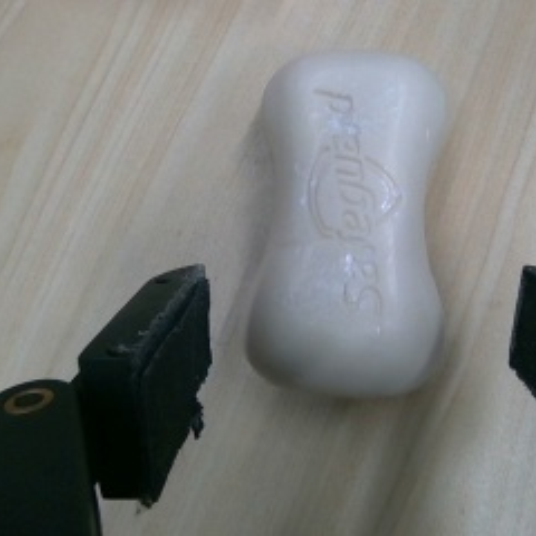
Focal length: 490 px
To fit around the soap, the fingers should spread 41 mm.
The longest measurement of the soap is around 89 mm.
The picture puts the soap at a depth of 116 mm.
